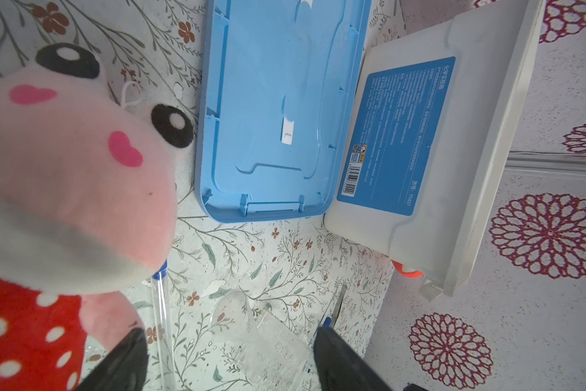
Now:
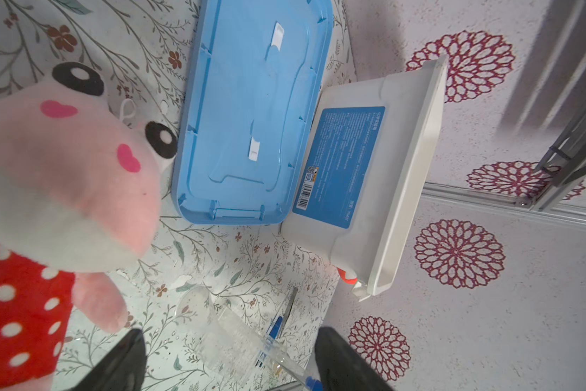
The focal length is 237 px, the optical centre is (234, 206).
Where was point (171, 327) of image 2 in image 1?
[206, 337]
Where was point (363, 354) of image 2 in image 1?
[429, 356]
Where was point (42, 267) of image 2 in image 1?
[36, 293]
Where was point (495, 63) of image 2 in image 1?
out of view
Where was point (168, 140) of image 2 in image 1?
[180, 125]
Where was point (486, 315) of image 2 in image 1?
out of view
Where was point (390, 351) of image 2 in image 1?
[464, 353]
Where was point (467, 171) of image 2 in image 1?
[563, 131]
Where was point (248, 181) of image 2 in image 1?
[283, 169]
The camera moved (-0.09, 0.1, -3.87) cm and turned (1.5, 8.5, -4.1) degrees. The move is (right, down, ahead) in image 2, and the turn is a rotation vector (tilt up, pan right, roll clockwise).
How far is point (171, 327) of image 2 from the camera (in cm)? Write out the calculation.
Match in image 1: (206, 337)
Lens distortion: small, but non-square pixels can throw off triangulation
Depth ≈ 30.1 cm
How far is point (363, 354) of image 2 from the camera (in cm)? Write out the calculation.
Match in image 1: (429, 356)
Lens distortion: small, but non-square pixels can throw off triangulation
Depth ≈ 78.6 cm
